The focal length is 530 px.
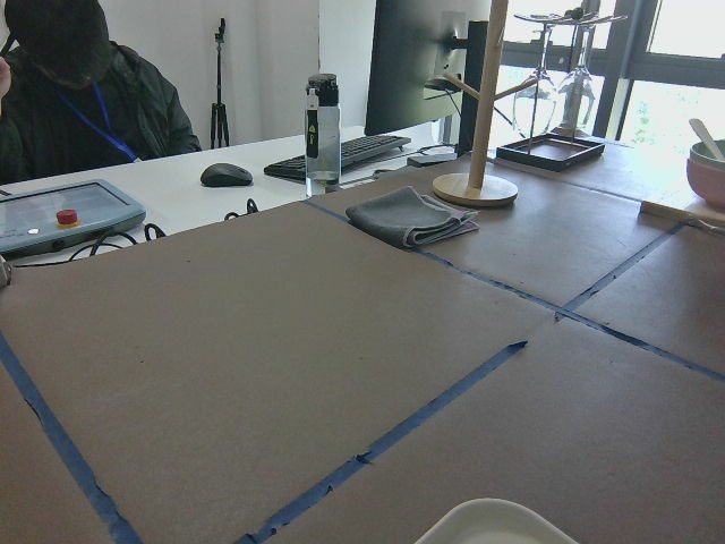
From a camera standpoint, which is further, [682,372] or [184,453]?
[682,372]

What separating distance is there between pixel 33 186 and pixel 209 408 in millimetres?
903

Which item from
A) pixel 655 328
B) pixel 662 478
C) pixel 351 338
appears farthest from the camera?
pixel 655 328

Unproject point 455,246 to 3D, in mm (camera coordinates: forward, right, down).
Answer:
(632, 111, -34)

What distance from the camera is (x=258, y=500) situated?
30.0cm

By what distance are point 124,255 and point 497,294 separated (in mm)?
405

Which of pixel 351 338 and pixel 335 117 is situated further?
pixel 335 117

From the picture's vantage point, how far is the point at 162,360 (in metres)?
0.412

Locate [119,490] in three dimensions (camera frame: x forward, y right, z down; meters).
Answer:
(0.303, -0.140, 0.124)

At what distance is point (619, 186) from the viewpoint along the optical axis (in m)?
0.873

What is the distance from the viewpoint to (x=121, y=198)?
937 mm

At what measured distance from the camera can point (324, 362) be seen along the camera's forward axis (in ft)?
1.373

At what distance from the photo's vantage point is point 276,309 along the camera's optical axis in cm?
48.8

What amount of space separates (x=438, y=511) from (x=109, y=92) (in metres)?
1.385

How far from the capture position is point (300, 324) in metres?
0.465

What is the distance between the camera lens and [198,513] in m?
0.290

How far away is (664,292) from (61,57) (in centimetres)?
132.3

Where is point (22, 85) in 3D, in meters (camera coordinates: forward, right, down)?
(1.226, -0.798, -0.444)

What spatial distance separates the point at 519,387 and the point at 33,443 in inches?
13.12

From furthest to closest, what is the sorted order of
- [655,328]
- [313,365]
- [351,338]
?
[655,328] > [351,338] > [313,365]

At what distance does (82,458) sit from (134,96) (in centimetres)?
127.6

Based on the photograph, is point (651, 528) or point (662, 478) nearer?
point (651, 528)

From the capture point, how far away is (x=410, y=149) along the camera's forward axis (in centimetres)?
137.0
